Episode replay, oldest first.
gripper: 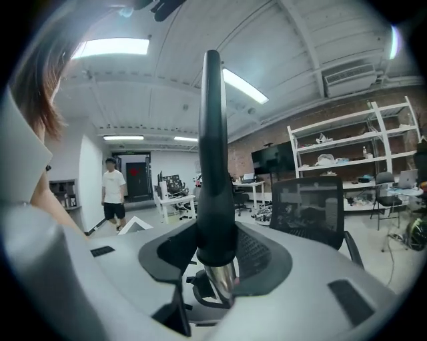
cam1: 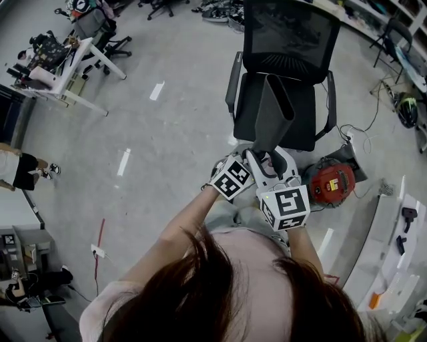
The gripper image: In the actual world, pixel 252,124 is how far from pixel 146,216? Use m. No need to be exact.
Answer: 5.0
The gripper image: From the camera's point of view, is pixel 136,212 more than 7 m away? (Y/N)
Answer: N
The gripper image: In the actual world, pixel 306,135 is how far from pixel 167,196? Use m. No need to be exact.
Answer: 3.5
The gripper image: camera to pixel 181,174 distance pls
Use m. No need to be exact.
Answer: 5.3
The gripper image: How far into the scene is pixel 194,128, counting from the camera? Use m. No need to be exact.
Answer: 3.6
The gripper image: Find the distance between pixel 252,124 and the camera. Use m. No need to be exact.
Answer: 3.5
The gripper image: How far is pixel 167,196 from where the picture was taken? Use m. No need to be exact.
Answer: 1.7
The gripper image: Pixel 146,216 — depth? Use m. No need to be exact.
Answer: 2.9
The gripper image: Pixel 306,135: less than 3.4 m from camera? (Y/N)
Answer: Y
